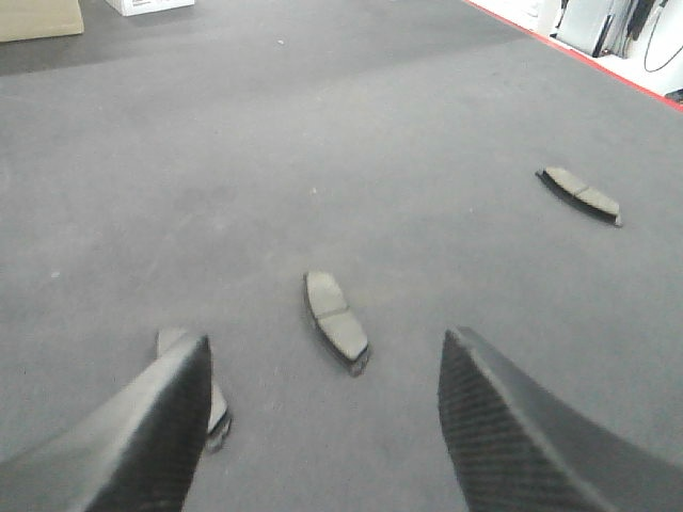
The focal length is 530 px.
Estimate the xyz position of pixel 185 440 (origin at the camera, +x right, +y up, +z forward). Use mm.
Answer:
(-27, -40, 103)

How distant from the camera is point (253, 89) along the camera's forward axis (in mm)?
776

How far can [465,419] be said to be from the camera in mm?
106

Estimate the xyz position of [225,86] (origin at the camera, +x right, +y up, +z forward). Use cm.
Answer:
(-14.9, 21.6, 77.6)

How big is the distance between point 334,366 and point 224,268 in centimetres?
14.7

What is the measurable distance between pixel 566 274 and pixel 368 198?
0.721 feet

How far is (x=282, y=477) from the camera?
367mm

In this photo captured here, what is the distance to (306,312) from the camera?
0.473 meters

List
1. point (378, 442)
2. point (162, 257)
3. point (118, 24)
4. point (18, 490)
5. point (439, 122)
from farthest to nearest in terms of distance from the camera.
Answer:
point (118, 24)
point (439, 122)
point (162, 257)
point (378, 442)
point (18, 490)

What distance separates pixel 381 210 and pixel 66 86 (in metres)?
0.488

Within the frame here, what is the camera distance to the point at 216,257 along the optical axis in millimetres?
516

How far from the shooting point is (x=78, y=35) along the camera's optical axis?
2.849 ft

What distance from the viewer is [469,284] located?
0.511 m

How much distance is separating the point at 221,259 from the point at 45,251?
16.6cm

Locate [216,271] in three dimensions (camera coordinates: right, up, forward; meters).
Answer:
(-0.105, -0.036, 0.501)

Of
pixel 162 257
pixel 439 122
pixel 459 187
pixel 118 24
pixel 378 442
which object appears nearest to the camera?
pixel 378 442

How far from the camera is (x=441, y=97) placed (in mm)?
793

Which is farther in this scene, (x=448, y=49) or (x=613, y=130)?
(x=448, y=49)

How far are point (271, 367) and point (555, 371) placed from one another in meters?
0.238

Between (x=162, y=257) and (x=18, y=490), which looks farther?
(x=162, y=257)

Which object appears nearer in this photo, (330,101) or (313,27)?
(330,101)

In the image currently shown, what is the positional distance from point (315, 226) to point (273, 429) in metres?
0.227

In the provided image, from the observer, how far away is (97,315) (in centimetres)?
45.5
